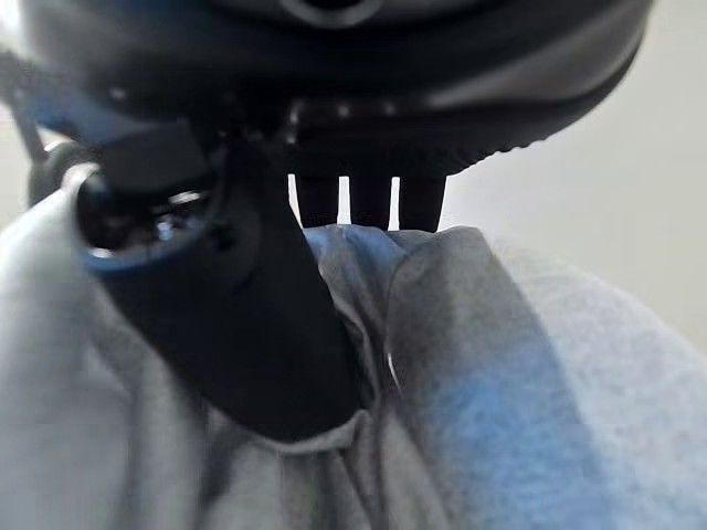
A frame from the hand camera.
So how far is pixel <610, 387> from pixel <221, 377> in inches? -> 3.3 in
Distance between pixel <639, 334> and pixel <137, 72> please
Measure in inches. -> 4.4 in
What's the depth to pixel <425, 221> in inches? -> 5.2 in
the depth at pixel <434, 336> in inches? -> 3.3 in
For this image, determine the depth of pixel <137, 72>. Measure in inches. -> 2.0 in
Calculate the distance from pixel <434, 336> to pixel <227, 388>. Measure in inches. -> 2.0 in
